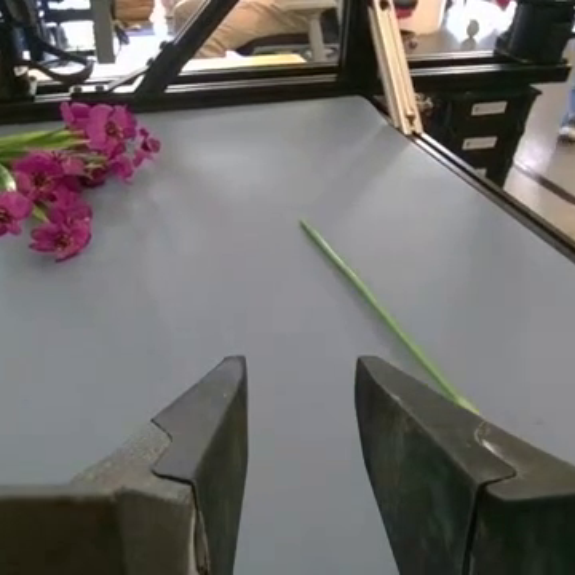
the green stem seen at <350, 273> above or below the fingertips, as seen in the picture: Above
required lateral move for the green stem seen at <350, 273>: Right
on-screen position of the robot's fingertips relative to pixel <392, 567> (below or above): Above
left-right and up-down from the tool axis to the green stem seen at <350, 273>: 4.5 cm right, 3.7 cm down
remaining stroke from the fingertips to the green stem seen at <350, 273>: 19.1 cm
